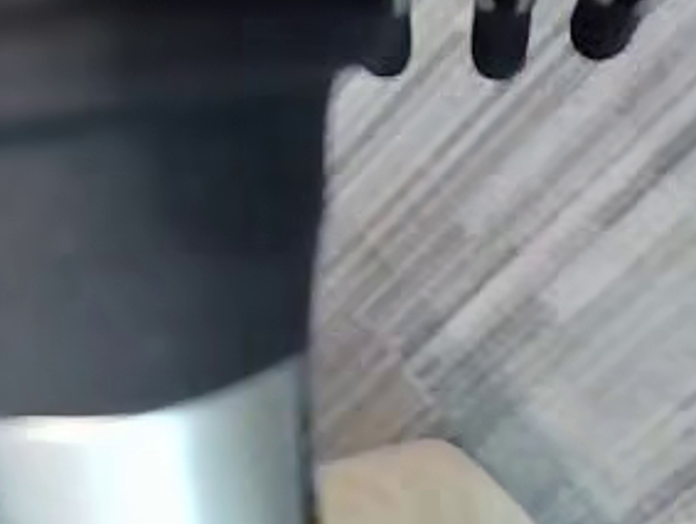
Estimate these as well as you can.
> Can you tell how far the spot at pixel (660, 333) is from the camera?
56.7 cm
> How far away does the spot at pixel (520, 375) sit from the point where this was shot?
60.8 cm
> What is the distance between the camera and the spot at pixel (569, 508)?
58.4 cm
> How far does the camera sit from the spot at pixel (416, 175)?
66.3 cm
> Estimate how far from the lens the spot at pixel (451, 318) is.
63.6 cm
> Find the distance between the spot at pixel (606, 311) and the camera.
58.4 cm
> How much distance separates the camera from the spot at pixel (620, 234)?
58.4 cm
